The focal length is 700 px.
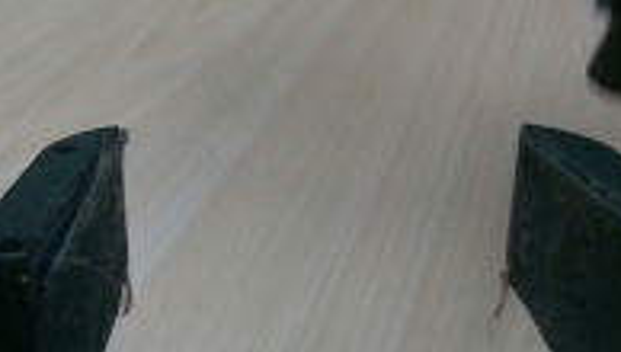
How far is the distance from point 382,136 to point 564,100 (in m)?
0.121

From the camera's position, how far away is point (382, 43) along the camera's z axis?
365 millimetres

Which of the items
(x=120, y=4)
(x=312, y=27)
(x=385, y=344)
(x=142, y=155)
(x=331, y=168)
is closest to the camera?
(x=385, y=344)

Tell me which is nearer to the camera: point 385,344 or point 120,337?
point 120,337

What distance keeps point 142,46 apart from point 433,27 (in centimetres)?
17.0

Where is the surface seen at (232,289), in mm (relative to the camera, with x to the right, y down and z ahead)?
(-26, 37, 228)

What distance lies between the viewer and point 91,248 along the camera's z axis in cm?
8.4

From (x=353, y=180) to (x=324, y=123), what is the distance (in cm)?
3.5

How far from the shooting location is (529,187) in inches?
3.74

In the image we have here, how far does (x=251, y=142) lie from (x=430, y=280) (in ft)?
0.290

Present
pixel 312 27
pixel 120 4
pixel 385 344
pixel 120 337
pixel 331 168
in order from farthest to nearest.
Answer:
1. pixel 312 27
2. pixel 120 4
3. pixel 331 168
4. pixel 385 344
5. pixel 120 337

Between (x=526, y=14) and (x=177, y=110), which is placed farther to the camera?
(x=526, y=14)

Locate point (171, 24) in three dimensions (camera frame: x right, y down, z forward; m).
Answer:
(-0.068, -0.074, 0.329)

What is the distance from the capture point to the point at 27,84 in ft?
0.890

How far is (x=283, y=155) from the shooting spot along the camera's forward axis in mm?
281

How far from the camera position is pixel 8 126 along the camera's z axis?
252 mm

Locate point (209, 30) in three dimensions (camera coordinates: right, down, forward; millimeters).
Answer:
(-49, -71, 333)

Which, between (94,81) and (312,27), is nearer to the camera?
(94,81)

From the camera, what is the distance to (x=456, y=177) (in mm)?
300

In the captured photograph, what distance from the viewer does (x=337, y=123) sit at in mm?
306

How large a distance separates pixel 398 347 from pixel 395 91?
0.144 metres

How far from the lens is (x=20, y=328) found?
6.7 centimetres

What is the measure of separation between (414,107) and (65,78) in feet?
0.520
